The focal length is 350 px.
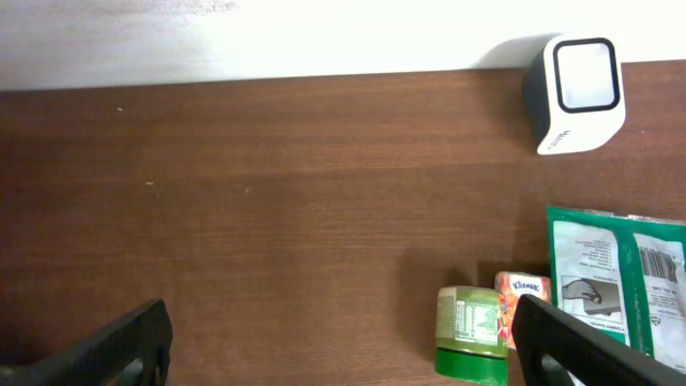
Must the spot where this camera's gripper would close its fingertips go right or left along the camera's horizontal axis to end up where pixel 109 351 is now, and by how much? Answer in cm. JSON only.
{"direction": "left", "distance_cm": 4.8}

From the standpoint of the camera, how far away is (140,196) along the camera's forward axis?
0.44 m

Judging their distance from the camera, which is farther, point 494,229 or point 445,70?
point 445,70

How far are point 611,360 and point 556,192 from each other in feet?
1.41

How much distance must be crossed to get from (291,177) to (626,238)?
0.38 m

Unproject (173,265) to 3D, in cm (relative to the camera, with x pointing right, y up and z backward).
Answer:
(-20.1, -8.4, -40.7)

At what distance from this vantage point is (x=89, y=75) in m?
0.47

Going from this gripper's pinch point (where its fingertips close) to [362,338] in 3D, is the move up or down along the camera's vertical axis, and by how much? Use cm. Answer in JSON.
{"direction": "down", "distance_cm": 12.4}

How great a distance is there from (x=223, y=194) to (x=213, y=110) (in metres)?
0.13

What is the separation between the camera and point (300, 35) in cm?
42.9

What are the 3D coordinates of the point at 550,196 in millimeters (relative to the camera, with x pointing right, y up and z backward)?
(257, -4, -431)

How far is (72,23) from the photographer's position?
396 mm

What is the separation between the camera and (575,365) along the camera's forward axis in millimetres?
71

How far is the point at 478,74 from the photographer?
0.50m

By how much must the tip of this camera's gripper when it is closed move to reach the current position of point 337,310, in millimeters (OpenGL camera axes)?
(-7, -96, -293)

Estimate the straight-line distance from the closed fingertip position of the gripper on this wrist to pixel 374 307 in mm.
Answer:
310

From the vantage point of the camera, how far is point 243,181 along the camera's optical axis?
0.44m

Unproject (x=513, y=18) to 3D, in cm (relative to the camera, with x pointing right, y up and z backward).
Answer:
(20.5, 21.1, -41.7)

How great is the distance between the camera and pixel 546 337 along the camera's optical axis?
80 mm

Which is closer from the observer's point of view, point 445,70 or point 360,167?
point 360,167

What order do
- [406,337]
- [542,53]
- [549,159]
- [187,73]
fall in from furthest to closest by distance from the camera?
1. [187,73]
2. [549,159]
3. [542,53]
4. [406,337]

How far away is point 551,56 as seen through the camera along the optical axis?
1.309 feet

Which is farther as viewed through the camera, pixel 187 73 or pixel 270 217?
pixel 187 73

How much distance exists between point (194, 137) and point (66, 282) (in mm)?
226

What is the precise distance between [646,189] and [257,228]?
1.601 ft

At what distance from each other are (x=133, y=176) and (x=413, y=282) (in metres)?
0.38

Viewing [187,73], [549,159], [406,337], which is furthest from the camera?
[187,73]
